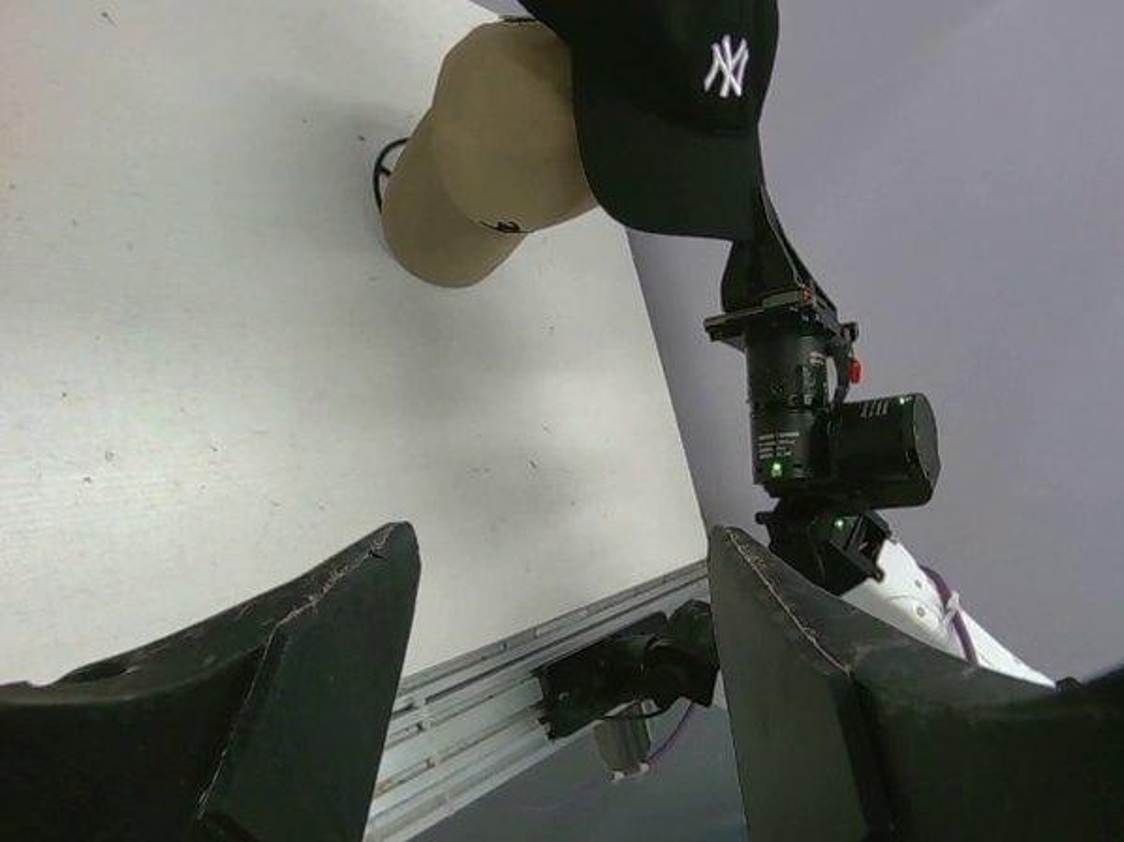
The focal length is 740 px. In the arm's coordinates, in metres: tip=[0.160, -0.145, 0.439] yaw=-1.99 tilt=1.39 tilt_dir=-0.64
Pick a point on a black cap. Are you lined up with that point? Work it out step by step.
Black cap: pixel (670, 74)
Going straight down, the gripper lands at: (20, 684)
Gap right in the picture: about 0.172 m
Gap up in the picture: about 0.354 m
Picture right, in the arm's axes = (cos(yaw), sin(yaw)) = (cos(-1.99), sin(-1.99)) = (-0.407, -0.913)
Picture up, in the arm's axes = (-sin(yaw), cos(yaw)) = (0.913, -0.407)
Move = gap right * picture right + gap up * picture up = 0.172 * (-0.407, -0.913) + 0.354 * (0.913, -0.407) = (0.253, -0.301) m
Goal = tip + move = (0.160, -0.145) + (0.253, -0.301) = (0.413, -0.446) m
Distance to move = sqrt(0.253^2 + (-0.301)^2) = 0.393 m
Lined up (within 0.02 m)? 0.393 >= 0.02, so no
